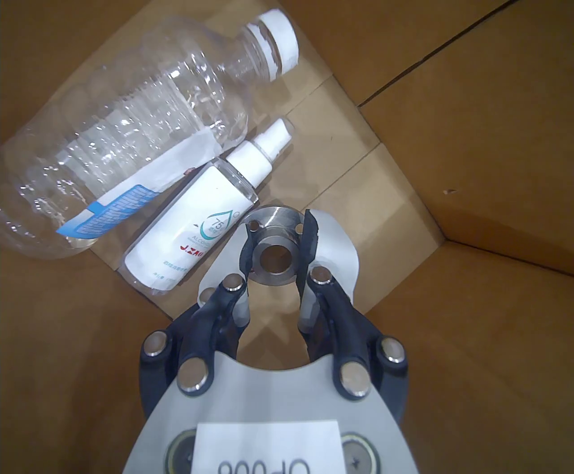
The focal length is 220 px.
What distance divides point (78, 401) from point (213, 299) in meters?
0.075

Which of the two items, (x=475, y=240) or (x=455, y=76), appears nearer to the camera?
(x=455, y=76)

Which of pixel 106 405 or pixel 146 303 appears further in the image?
pixel 146 303

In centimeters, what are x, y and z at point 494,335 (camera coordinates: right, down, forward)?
(13.7, 6.7, 12.1)

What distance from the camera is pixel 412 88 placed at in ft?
0.386

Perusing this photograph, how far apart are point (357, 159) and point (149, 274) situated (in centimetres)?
16.1

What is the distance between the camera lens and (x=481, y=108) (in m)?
0.094

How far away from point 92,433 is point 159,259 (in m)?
0.079

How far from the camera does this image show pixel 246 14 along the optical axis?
132mm

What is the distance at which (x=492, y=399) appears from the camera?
99 millimetres

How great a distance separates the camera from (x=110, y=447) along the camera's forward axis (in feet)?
0.259

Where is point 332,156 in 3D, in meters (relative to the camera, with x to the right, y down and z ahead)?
(0.041, -0.055, 0.161)

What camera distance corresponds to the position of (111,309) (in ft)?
0.423

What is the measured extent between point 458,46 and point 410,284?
0.183m

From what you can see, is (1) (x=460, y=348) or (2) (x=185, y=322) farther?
(1) (x=460, y=348)

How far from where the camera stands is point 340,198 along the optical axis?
0.550ft

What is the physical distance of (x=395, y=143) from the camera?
162mm
